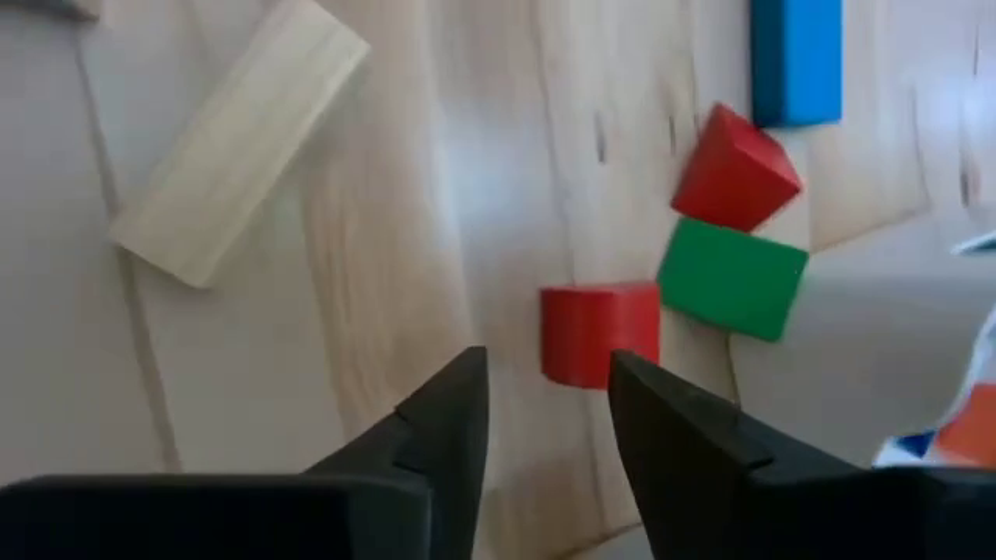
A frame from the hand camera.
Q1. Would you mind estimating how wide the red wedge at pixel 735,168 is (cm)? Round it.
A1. roughly 3 centimeters

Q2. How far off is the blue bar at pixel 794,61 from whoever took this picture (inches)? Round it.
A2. roughly 6 inches

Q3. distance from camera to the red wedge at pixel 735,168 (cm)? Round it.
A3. roughly 16 centimeters

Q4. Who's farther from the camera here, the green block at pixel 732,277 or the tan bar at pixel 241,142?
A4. the green block

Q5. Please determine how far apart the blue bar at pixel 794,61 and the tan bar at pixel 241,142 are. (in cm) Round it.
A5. roughly 17 centimeters

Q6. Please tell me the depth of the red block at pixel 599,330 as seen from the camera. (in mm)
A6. roughly 147 millimeters

